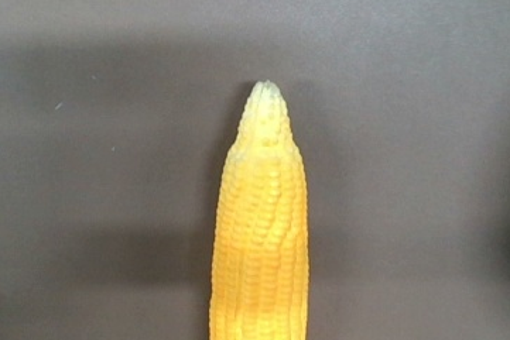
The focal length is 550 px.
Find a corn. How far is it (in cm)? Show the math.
Position in the image: (262, 260)
Endpoints: (212, 270), (309, 275)
Size in pixels = √((309 - 212)² + (275 - 270)²) = 97 px
Physical size ≈ 4.8 cm
Distance = focal length · physical size / size in pixels = 550 · 4.8 / 97 = 27.2 cm
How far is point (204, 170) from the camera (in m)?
0.284
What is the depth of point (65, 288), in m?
0.306
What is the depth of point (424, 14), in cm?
25.8
